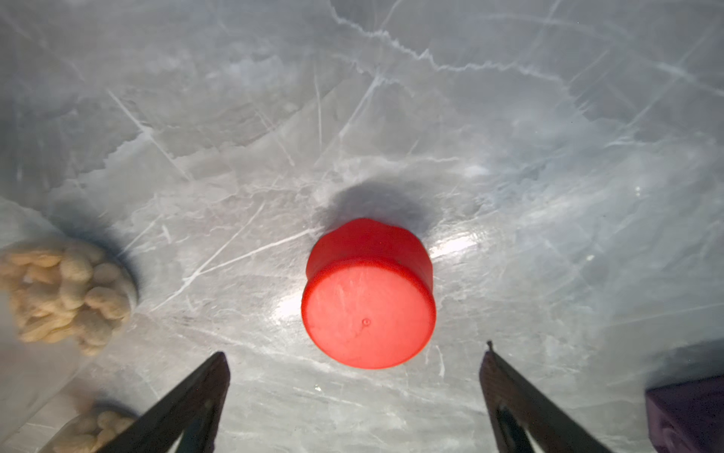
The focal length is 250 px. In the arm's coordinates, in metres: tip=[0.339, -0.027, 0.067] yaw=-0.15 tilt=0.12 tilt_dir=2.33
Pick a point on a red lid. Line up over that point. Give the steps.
Red lid: pixel (368, 304)
Going straight down, the gripper lands at: (361, 314)
Error right in the image ≈ 0.003 m
Error up in the image ≈ 0.006 m
Image right, in the arm's axes = (cos(yaw), sin(yaw)) = (cos(-0.15), sin(-0.15)) = (0.989, -0.149)
Image up, in the arm's axes = (-sin(yaw), cos(yaw)) = (0.149, 0.989)
Move = error right × image right + error up × image up = 0.003 × (0.989, -0.149) + 0.006 × (0.149, 0.989) = (0.004, 0.005) m
Goal = tip + move = (0.339, -0.027) + (0.004, 0.005) = (0.343, -0.022) m
Length of the move = √(0.004² + 0.005²) = 0.006 m
Lined up before moving (within 0.02 m)? 0.006 < 0.02, so yes
